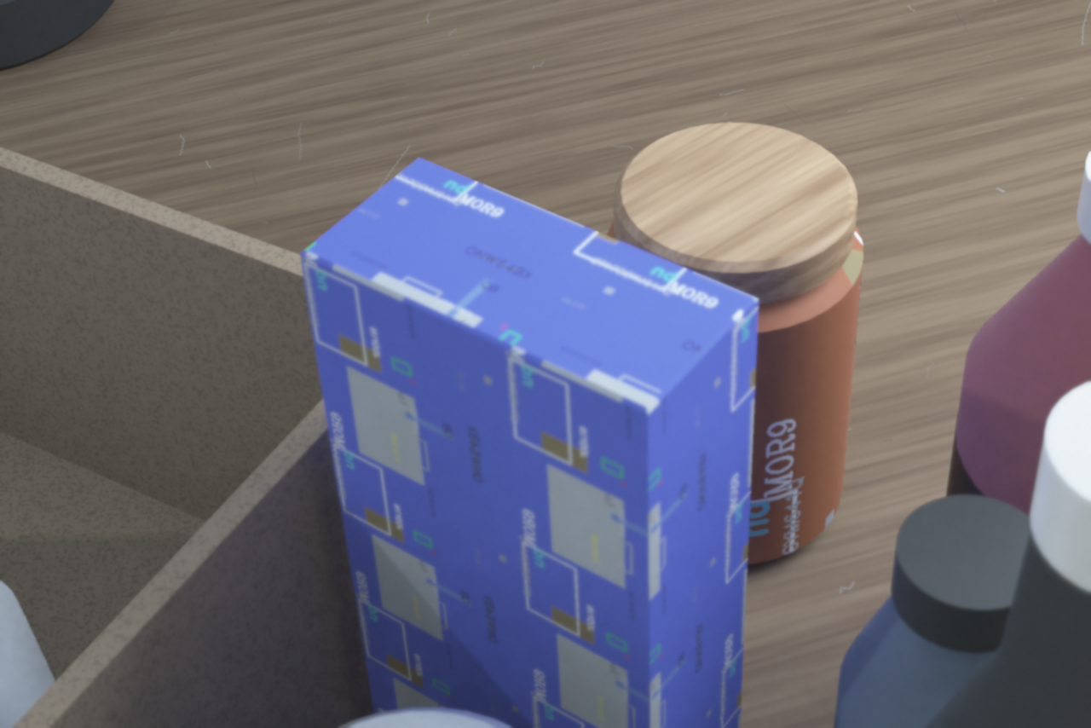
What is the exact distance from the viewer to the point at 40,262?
0.545 metres

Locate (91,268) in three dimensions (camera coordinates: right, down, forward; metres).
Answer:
(-0.124, -0.026, 0.534)

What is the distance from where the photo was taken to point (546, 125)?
0.735 meters

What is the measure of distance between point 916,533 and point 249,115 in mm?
429

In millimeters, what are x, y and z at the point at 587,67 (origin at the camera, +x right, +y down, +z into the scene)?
(17, -116, 762)

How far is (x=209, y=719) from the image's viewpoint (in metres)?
0.441

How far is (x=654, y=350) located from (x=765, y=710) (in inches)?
7.67

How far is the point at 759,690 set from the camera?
535 millimetres

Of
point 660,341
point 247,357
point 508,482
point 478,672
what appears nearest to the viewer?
point 660,341

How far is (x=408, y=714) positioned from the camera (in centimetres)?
38.2

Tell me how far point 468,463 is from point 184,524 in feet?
0.688

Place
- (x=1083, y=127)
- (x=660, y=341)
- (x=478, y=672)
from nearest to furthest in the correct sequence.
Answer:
(x=660, y=341), (x=478, y=672), (x=1083, y=127)

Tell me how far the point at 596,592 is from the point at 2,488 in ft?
0.882

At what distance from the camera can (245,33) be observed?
790mm

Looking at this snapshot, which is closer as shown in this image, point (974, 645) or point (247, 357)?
point (974, 645)

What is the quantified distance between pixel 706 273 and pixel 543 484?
4.80 inches

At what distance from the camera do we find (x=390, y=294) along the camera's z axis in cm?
38.2

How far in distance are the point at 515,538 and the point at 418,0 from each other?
0.442 m

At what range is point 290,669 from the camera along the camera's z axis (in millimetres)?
467

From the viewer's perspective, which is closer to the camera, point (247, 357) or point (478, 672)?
point (478, 672)

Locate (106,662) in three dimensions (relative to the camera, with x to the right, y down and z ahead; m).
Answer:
(-0.090, 0.061, 0.397)

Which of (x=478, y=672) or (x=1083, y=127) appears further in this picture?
(x=1083, y=127)

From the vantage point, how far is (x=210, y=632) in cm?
42.9
